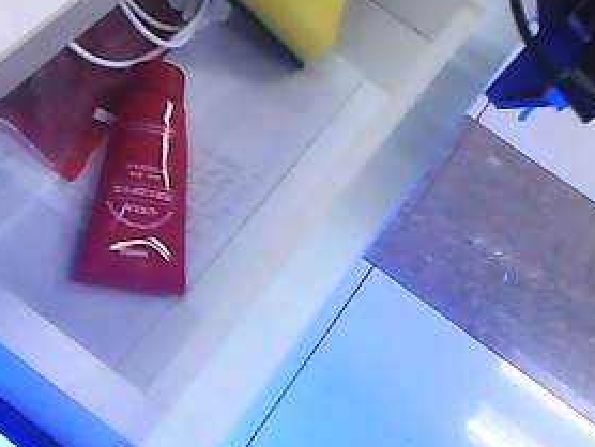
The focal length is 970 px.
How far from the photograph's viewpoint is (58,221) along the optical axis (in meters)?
0.486

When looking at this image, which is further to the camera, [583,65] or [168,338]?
[168,338]

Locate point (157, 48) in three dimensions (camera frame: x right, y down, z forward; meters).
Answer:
(-0.076, -0.096, 0.525)

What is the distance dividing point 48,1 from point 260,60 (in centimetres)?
23.2

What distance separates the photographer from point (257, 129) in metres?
0.545

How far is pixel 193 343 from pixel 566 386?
872 millimetres

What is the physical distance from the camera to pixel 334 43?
0.593 meters

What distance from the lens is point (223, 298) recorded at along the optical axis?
0.490 m

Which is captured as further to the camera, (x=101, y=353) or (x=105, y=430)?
(x=101, y=353)

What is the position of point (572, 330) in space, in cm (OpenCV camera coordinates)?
(36.1, 14.0, 128.4)

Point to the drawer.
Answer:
(319,255)

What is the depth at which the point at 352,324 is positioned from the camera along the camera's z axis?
1.204 m

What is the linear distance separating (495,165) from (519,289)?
0.630ft

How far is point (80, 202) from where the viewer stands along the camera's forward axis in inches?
19.43

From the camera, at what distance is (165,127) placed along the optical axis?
51.0cm

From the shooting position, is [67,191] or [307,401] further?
[307,401]

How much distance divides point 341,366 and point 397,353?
7.6cm

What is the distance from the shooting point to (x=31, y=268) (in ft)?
1.546
